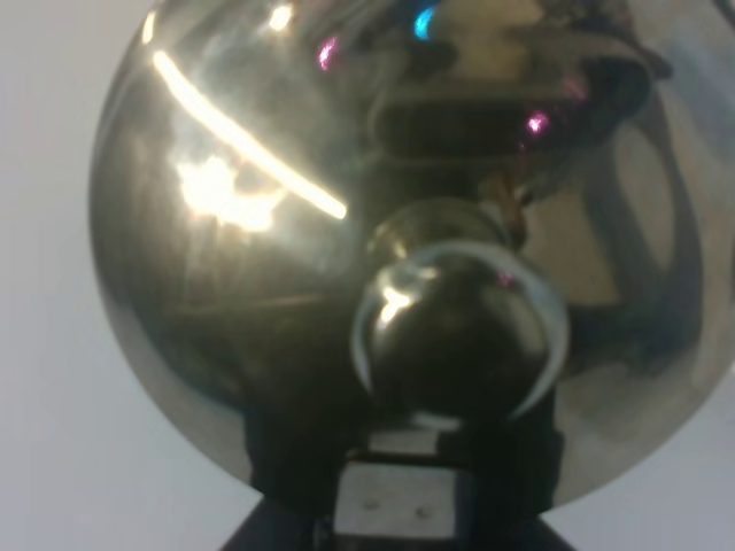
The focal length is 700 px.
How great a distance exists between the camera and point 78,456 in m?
0.305

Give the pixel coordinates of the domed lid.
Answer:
(230, 287)

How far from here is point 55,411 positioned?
0.999 feet

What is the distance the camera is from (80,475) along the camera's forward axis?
304 millimetres
